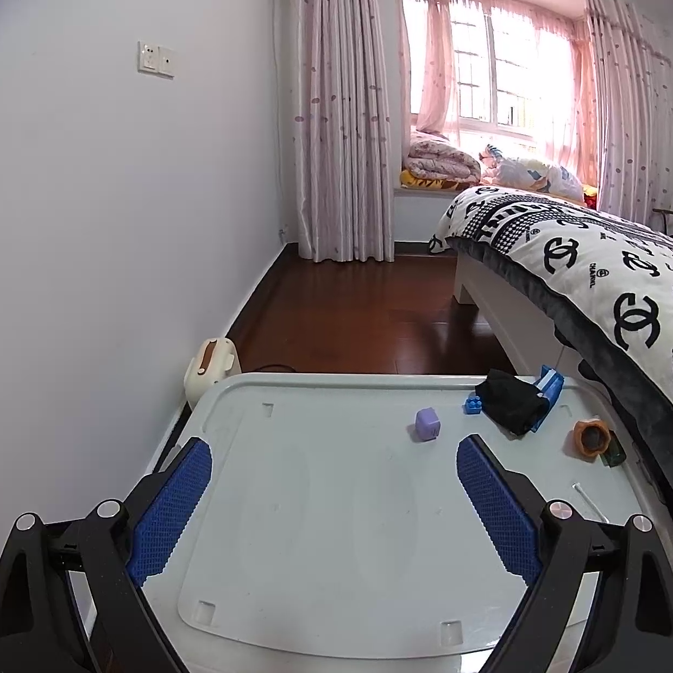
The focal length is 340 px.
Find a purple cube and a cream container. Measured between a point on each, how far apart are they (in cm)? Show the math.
Purple cube: pixel (427, 424), depth: about 38.7 cm
Cream container: pixel (212, 370), depth: about 74.3 cm
Difference in the image plane: about 40.3 cm
Depth difference = 74.3 - 38.7 = 35.6 cm
Straight-line distance = sqrt(difference in the image plane^2 + depth difference^2) = sqrt(40.3^2 + 35.6^2) = 53.8 cm
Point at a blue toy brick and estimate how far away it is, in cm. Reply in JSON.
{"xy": [472, 405], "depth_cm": 42.8}
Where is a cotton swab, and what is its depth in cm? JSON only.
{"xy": [587, 500], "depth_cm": 29.2}
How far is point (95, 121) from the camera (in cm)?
37.5
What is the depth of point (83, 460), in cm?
45.7
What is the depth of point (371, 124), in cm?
148.0
